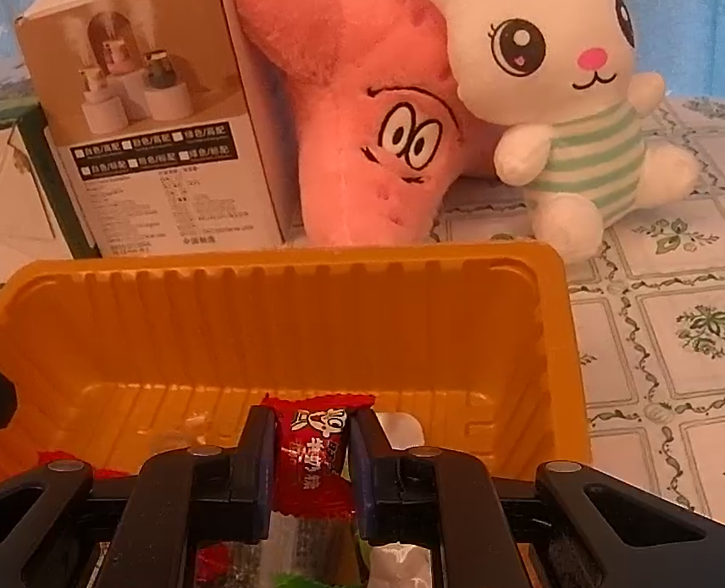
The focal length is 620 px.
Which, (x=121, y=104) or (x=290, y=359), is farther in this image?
(x=121, y=104)

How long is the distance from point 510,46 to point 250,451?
0.262 meters

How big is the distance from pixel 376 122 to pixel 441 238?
0.264 ft

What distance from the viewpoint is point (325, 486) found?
5.12 inches

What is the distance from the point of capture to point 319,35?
33.8 centimetres

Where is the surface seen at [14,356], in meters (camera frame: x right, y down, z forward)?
(-0.174, 0.033, 0.284)

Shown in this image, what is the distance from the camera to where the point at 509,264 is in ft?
0.838

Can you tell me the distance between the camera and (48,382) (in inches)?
11.89

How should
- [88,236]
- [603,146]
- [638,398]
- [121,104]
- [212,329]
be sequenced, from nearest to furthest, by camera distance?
[638,398]
[212,329]
[603,146]
[121,104]
[88,236]

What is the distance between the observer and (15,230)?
383 millimetres

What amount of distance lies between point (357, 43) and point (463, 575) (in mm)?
327

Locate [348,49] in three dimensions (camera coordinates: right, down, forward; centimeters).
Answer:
(-0.6, -13.9, 34.3)

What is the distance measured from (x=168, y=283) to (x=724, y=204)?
0.344 m

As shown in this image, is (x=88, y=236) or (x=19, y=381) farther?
(x=88, y=236)

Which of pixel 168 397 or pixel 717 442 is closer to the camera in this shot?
pixel 717 442

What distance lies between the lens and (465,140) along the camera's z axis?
14.66 inches

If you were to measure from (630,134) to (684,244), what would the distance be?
74 millimetres

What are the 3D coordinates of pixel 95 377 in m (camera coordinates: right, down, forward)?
(-0.145, 0.047, 0.324)

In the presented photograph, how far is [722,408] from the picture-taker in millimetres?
256

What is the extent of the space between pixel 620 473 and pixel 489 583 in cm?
20.8

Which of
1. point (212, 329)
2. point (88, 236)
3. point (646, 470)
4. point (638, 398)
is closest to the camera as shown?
point (646, 470)

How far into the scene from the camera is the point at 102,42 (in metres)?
0.321

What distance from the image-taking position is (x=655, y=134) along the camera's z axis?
449 millimetres
